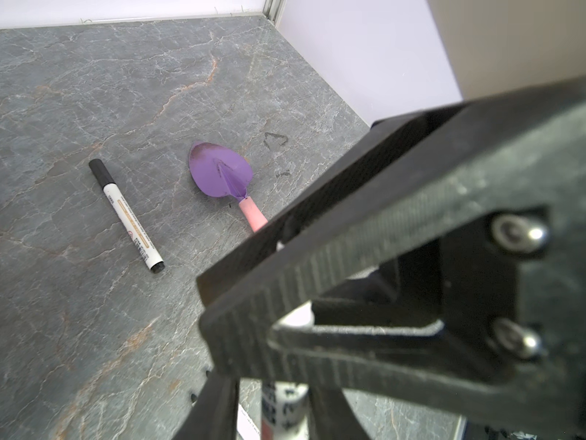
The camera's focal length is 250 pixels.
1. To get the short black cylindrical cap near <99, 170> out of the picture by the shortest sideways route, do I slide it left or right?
left
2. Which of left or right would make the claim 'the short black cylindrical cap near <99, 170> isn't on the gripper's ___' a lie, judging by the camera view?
left
